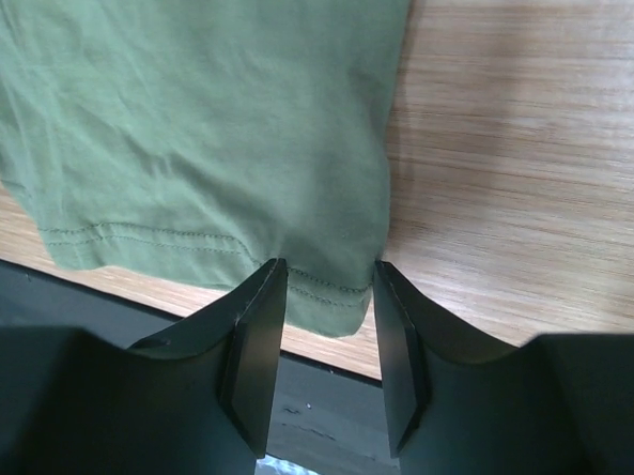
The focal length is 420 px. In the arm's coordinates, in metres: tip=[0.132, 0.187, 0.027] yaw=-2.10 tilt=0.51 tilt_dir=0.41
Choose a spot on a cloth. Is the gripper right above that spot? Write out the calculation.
Cloth: at (189, 111)
Spot straight below the gripper: (334, 258)
Error right in the image ≈ -0.058 m
Error up in the image ≈ 0.046 m
Image right, in the arm's axes = (cos(yaw), sin(yaw)) = (cos(-2.10), sin(-2.10)) = (-0.505, -0.863)
Image up, in the arm's axes = (-sin(yaw), cos(yaw)) = (0.863, -0.505)
Move = error right × image right + error up × image up = -0.058 × (-0.505, -0.863) + 0.046 × (0.863, -0.505) = (0.069, 0.027) m
New position = tip + move = (0.132, 0.187) + (0.069, 0.027) = (0.201, 0.214) m
Length of the move = √(0.069² + 0.027²) = 0.074 m
Lined up (within 0.02 m)? 0.074 ≥ 0.02, so no
